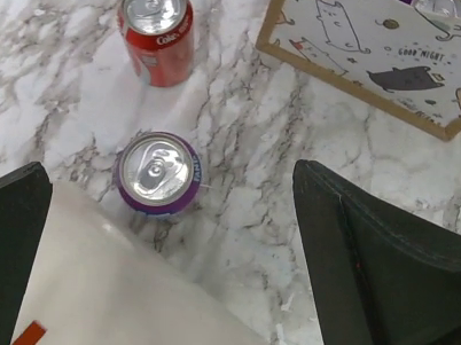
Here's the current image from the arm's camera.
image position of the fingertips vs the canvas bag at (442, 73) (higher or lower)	Lower.
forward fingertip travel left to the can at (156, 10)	22 cm.
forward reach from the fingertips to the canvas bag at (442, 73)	18 cm.
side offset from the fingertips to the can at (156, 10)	Left by 2 cm.
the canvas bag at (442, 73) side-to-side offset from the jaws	Right by 22 cm.
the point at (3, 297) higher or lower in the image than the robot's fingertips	Lower.
